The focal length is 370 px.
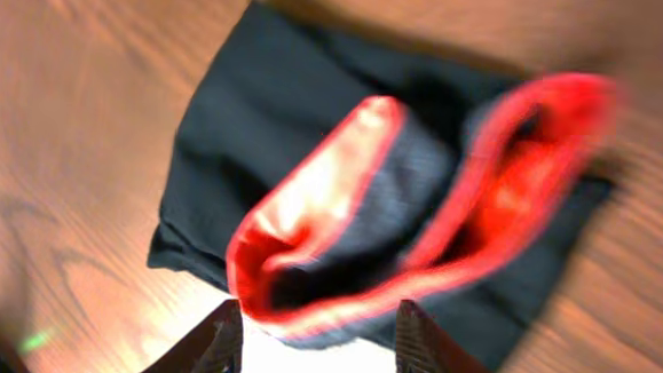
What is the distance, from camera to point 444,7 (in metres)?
0.222

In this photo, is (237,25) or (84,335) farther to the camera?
(84,335)

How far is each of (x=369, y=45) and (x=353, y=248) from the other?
0.128 m

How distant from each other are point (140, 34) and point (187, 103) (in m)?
0.072

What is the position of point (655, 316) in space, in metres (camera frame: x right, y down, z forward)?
(0.175, 0.070, 0.204)

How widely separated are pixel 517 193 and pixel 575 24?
11.0 centimetres

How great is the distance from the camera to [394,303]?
0.523 feet

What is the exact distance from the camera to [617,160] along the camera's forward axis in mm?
202

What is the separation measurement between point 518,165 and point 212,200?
193mm

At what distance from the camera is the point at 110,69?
1.017ft

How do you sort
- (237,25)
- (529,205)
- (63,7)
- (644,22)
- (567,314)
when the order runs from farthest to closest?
1. (63,7)
2. (237,25)
3. (567,314)
4. (644,22)
5. (529,205)

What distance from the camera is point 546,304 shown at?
0.220 meters

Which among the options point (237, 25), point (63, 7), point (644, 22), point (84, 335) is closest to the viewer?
point (644, 22)

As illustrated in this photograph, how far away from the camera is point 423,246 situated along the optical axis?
6.55 inches

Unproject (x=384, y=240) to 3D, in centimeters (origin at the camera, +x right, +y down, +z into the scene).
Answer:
(2.9, 3.1, 20.9)

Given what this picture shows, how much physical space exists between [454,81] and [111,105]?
0.910 ft

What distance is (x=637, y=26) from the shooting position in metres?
0.194

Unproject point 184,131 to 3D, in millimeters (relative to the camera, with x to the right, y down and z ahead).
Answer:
(-112, -42, 281)

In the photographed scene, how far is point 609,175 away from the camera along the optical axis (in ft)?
0.670

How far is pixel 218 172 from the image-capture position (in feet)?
0.870

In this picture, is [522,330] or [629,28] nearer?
[629,28]

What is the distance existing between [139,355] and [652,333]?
15.14 inches

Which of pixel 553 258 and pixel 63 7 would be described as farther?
pixel 63 7
